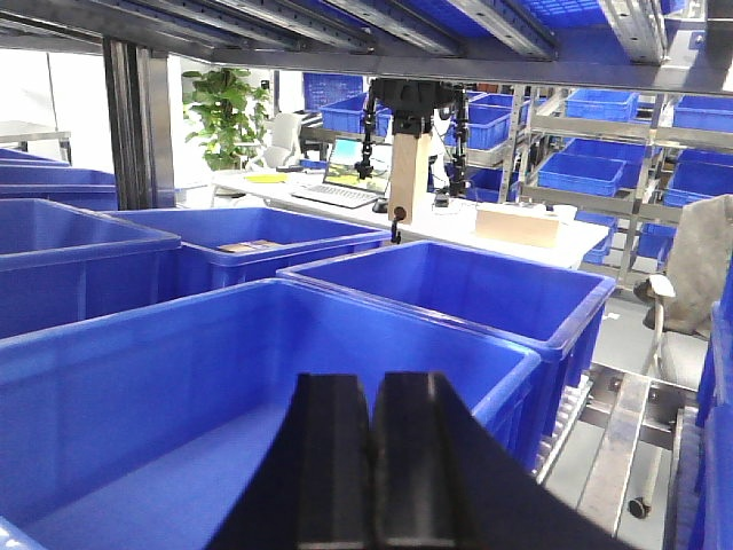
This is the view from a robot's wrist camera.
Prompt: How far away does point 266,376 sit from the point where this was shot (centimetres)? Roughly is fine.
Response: 66 centimetres.

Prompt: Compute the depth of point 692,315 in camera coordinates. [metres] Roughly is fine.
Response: 1.89 metres.

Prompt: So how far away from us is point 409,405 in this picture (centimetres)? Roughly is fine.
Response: 10 centimetres.

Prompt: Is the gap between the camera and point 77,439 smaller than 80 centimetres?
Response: Yes.

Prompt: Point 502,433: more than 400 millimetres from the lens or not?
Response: Yes.

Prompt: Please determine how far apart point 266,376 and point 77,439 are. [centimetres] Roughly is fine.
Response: 24 centimetres.

